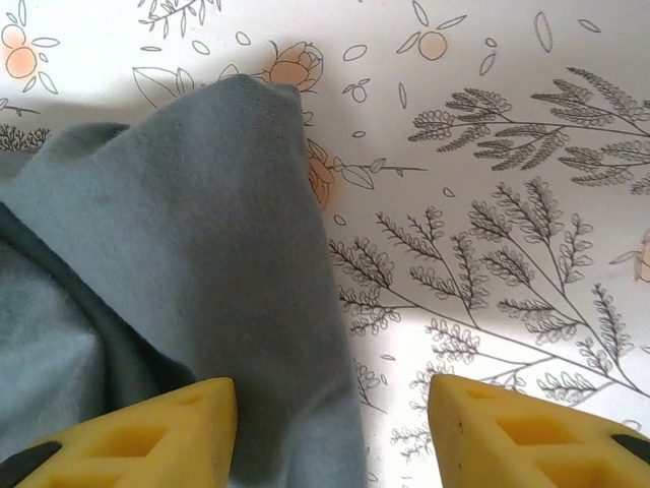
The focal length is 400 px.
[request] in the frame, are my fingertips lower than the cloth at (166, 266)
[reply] yes
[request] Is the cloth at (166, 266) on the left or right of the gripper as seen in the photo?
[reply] left
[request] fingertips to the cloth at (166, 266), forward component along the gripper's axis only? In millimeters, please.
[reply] 18 millimeters
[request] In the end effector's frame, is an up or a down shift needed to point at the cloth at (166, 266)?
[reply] up
